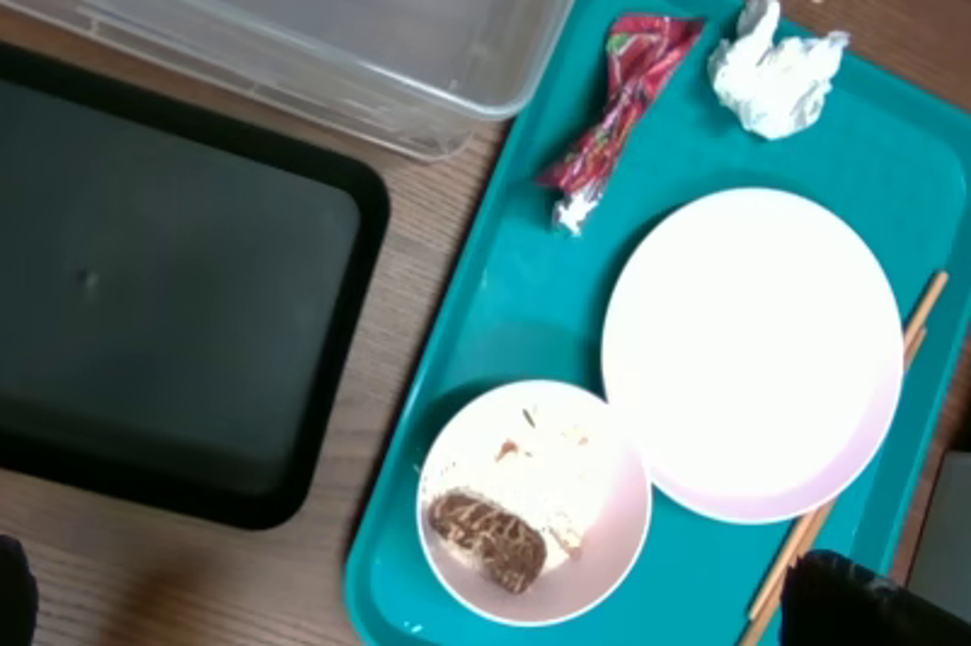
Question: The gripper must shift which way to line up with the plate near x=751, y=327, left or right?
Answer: Right

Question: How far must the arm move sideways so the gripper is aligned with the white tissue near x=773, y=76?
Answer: Right: 0.198 meters

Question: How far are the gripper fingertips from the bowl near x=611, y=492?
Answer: 0.338 meters

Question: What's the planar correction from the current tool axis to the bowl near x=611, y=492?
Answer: Right: 0.104 meters; down: 0.196 meters

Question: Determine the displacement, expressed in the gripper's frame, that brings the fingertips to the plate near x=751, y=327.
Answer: Right: 0.197 meters; down: 0.140 meters; forward: 0.332 meters

